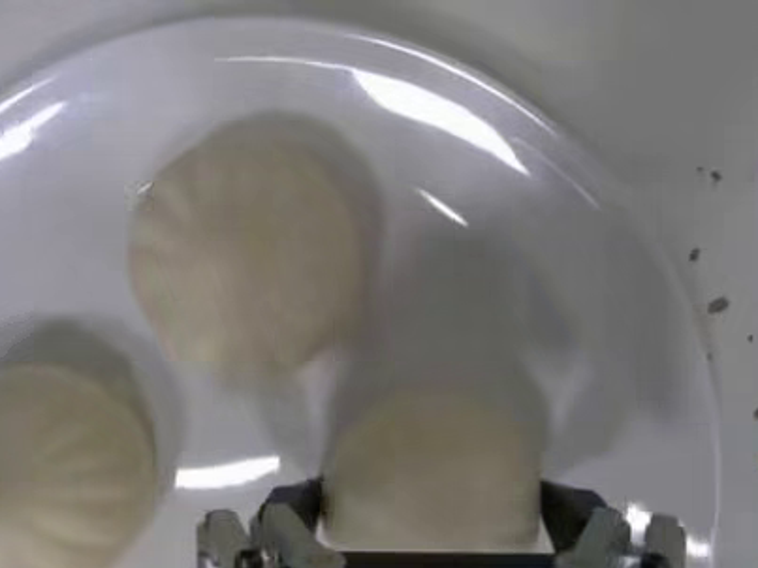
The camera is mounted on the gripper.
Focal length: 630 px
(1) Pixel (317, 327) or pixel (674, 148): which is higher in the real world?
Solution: Pixel (317, 327).
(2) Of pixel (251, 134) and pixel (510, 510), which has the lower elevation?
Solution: Pixel (251, 134).
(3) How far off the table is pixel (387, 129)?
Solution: Approx. 20 mm.
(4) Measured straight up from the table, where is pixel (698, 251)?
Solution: Approx. 0 mm.
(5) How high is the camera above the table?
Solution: Approx. 240 mm.
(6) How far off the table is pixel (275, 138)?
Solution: Approx. 16 mm.
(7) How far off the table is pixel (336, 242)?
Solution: Approx. 24 mm.
